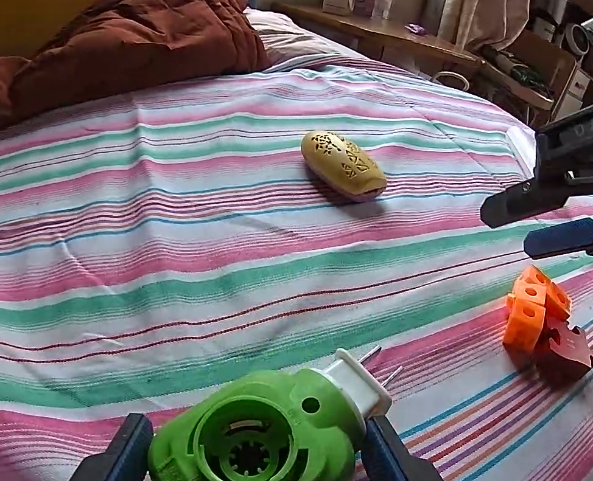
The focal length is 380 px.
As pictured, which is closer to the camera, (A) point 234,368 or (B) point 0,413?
(B) point 0,413

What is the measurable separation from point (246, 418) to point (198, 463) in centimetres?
1.9

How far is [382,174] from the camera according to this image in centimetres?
25.5

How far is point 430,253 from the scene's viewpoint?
23.0cm

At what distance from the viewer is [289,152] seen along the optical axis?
29.3 cm

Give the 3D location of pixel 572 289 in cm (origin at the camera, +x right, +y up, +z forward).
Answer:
(22.3, -2.4, 24.0)

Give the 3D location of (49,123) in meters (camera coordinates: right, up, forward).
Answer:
(-0.230, 0.129, 0.295)

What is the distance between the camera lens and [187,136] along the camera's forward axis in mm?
291

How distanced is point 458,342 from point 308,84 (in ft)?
1.181

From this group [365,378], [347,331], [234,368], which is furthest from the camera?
[347,331]

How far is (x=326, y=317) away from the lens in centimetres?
17.4

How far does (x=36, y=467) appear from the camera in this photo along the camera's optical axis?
8.1 centimetres

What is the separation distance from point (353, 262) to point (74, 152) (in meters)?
0.228

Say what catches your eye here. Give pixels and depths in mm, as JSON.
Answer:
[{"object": "wooden desk", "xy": [387, 31], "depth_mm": 903}, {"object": "brown quilt", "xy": [89, 62], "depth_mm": 311}, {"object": "yellow oval case", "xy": [341, 165], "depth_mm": 251}]

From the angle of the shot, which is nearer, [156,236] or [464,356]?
[464,356]

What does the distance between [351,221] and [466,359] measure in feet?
0.362

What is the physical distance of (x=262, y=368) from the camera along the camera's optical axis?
0.482 feet

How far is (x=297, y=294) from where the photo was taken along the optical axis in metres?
0.182
